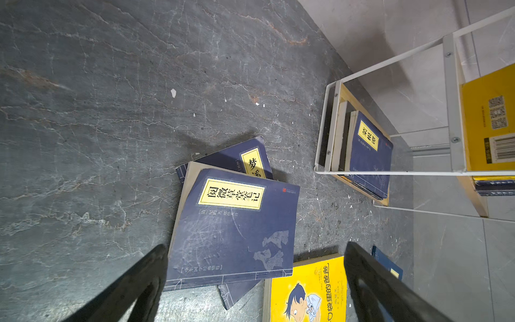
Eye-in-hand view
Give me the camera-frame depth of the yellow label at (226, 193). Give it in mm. 223 millimetres
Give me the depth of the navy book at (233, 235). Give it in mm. 236 millimetres
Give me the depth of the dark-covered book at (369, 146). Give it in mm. 395 millimetres
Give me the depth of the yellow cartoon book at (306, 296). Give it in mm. 308 millimetres
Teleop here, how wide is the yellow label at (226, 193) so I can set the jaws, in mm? 31 millimetres
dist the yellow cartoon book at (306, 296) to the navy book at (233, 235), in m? 0.188 metres
